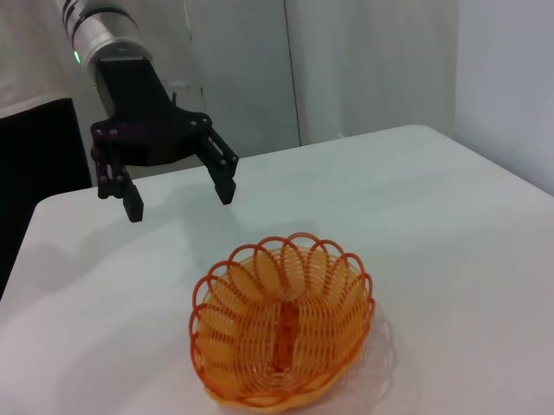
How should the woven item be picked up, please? Gently, by its rim.
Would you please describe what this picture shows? A black robot gripper is held above a white table on which an orange woven basket with a looped rim is standing.
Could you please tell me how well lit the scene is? The scene is brightly and fairly evenly lit, with only soft shadows.
What distance is the spot at [32, 346] from the camera at (inches)? 18.6
I want to know how far the basket near [282, 329] is from the camera. [inches] 17.9
